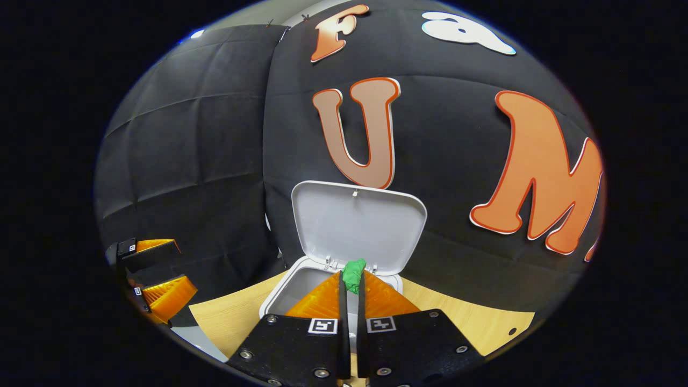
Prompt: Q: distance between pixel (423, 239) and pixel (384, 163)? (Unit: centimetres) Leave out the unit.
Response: 22.6

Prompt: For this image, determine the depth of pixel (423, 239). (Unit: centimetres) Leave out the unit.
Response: 37.8

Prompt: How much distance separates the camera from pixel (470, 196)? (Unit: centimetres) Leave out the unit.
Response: 26.8

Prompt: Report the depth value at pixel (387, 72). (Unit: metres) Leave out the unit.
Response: 0.270

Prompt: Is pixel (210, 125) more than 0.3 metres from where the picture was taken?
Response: Yes

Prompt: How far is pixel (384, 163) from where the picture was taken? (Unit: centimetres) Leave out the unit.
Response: 35.6

